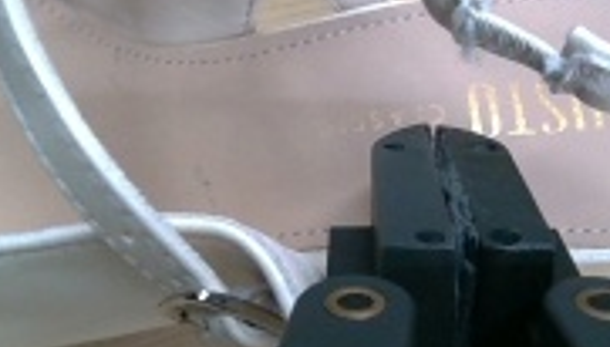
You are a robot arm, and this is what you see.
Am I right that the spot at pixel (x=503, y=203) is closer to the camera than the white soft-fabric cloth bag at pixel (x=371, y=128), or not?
not in view
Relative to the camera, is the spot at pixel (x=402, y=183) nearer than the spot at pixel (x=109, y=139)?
yes
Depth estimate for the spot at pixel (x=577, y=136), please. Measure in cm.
roughly 12cm
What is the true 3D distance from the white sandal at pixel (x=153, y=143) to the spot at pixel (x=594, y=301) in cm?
roughly 10cm
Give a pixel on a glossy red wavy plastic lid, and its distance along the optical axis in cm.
can't see any glossy red wavy plastic lid
